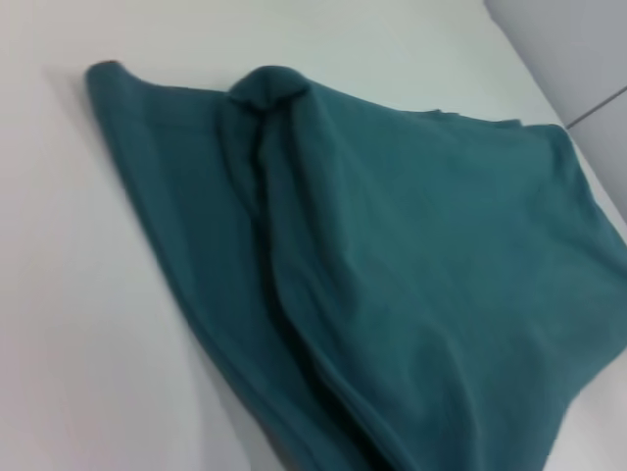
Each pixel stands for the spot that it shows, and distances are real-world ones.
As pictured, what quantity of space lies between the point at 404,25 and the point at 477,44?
0.234 m

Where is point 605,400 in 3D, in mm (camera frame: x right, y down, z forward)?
(231, 125, 467)

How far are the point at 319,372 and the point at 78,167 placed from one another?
121 millimetres

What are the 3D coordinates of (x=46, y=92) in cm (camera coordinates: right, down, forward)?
(-9.9, -5.6, 22.9)

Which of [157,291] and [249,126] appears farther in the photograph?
[249,126]

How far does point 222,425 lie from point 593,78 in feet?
2.947

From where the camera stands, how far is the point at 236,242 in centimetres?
25.7

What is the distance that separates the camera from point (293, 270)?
0.257m

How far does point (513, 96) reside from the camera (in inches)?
30.84

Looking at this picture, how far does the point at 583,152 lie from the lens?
0.932m

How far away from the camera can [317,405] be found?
24.0cm

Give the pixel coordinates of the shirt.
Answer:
(392, 285)

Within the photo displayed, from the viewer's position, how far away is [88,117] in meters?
0.238

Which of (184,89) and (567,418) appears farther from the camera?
(567,418)

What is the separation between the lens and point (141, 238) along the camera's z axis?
0.740 feet

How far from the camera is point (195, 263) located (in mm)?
238

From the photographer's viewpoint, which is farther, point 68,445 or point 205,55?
point 205,55

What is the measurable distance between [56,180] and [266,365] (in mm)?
104
